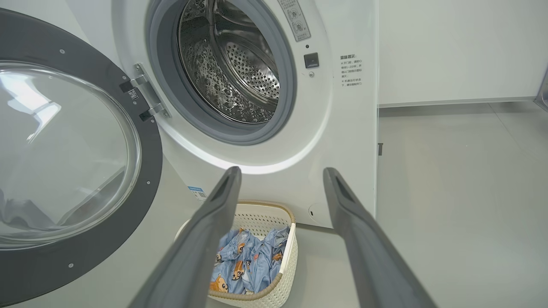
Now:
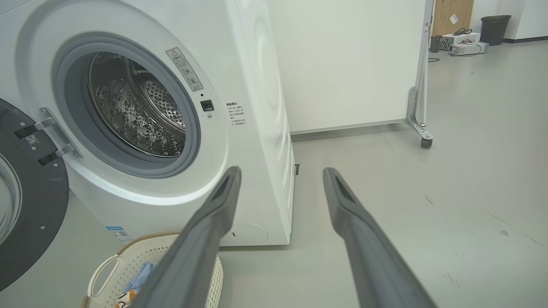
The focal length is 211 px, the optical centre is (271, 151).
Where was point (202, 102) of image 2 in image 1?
[305, 56]
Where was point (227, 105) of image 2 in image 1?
[340, 59]
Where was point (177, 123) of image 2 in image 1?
[255, 90]
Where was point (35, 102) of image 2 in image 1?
[130, 58]
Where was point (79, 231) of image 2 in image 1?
[162, 186]
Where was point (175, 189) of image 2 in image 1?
[257, 158]
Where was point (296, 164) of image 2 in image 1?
[379, 143]
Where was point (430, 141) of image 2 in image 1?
out of view
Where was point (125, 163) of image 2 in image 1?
[210, 127]
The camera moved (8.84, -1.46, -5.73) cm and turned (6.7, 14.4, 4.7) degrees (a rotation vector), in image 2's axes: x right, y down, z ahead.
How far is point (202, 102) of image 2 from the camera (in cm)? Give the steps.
In image 1: (305, 56)
Lens distortion: small
With the camera's turn undone = (305, 56) rotated by (-6.7, -14.4, -4.7) degrees = (245, 85)
Parallax in x = 245 - 202 = 43 px
Pixels from centre = 245 - 271 = -26 px
Depth = (focal length * move right - pixels from centre * move ahead) / parallax = (211 * 8.84 - (-26) * (-5.73)) / 43 = (1865.24 - 148.98) / 43 = 1716.26 / 43 = 39.9 cm
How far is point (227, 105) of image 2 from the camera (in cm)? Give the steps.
In image 1: (340, 59)
Lens distortion: small
With the camera's turn undone = (340, 59) rotated by (-6.7, -14.4, -4.7) degrees = (277, 88)
Parallax in x = 277 - 227 = 50 px
Pixels from centre = 277 - 271 = 6 px
Depth = (focal length * move right - pixels from centre * move ahead) / parallax = (211 * 8.84 - 6 * (-5.73)) / 50 = (1865.24 - (-34.38)) / 50 = 1899.62 / 50 = 38.0 cm
